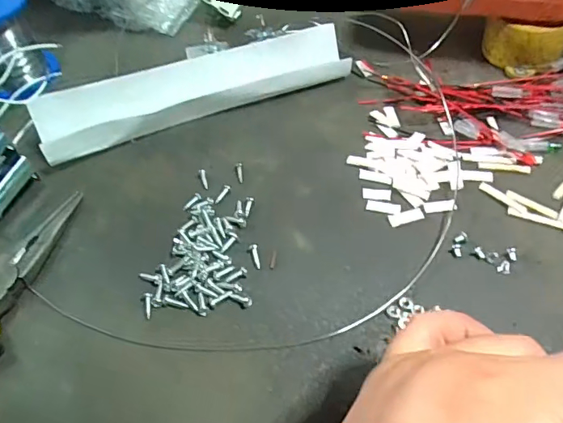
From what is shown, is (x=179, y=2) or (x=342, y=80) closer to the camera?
(x=342, y=80)

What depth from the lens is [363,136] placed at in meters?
0.335

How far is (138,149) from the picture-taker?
343 millimetres

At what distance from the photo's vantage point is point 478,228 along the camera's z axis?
280mm

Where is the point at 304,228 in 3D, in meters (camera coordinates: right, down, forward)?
(0.014, 0.010, 0.289)

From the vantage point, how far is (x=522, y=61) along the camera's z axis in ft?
1.149

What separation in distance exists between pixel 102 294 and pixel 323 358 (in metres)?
0.129

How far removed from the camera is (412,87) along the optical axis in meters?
0.357

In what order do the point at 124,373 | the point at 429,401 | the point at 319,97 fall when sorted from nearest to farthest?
the point at 429,401
the point at 124,373
the point at 319,97

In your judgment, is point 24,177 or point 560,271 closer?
point 560,271

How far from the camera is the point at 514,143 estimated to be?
309 mm

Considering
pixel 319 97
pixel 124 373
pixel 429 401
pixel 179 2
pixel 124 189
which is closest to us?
pixel 429 401

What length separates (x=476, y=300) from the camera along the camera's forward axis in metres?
0.251

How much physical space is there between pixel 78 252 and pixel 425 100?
0.257 m

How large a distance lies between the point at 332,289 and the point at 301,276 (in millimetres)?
19

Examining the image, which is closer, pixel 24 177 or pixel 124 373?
pixel 124 373

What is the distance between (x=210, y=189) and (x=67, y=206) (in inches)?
3.65

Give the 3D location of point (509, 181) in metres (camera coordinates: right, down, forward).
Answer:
(0.142, -0.019, 0.301)

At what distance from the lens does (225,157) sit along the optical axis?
1.084ft

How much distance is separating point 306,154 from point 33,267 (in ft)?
0.602

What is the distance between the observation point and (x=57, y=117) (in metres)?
0.325

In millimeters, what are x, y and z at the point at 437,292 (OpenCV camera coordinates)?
(83, 43, 255)

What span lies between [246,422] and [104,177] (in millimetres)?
193
